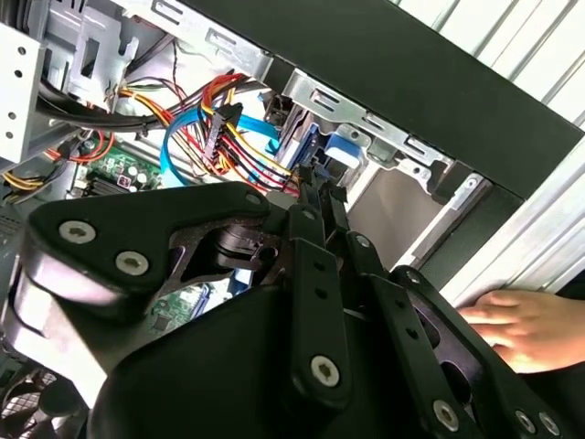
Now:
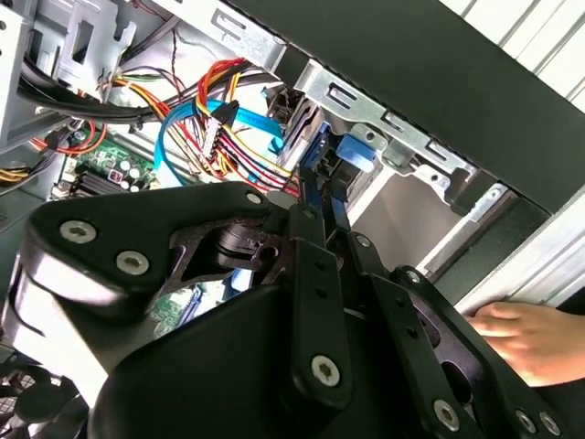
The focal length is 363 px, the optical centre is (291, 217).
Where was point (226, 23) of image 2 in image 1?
[218, 40]
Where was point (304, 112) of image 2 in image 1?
[297, 114]
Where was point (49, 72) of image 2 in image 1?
[59, 86]
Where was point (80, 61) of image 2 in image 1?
[88, 75]
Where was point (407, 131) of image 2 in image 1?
[387, 129]
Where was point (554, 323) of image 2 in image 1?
[553, 308]
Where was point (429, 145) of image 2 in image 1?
[407, 141]
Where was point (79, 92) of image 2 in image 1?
[87, 104]
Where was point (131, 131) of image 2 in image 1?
[137, 138]
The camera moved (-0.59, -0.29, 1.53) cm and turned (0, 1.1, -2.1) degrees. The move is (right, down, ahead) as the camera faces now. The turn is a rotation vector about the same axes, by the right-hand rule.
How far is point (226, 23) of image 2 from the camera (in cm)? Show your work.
Match in image 1: (218, 40)
Lens distortion: small
Without the rotation = (218, 40) rotated by (0, -1.1, 2.1) degrees = (217, 37)
Shift in y = 37 − 23 = 14 px
Pixels from centre = 37 − 217 = -180 px
Depth = (focal length × move down − pixels from centre × move ahead) / shift = (363 × (-0.29) − (-180) × 1.53) / 14 = (-105.27 − (-275.4)) / 14 = 170.13 / 14 = 12.2 cm
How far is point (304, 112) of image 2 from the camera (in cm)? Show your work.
Match in image 1: (297, 114)
Lens distortion: small
Without the rotation = (297, 114) rotated by (0, -1.1, 2.1) degrees = (294, 114)
Shift in x = 294 − 304 = -10 px
Pixels from centre = 294 − 291 = 3 px
Depth = (focal length × move right − pixels from centre × move ahead) / shift = (363 × (-0.59) − 3 × 1.53) / (-10) = (-214.17 − 4.59) / (-10) = -218.76 / (-10) = 21.9 cm
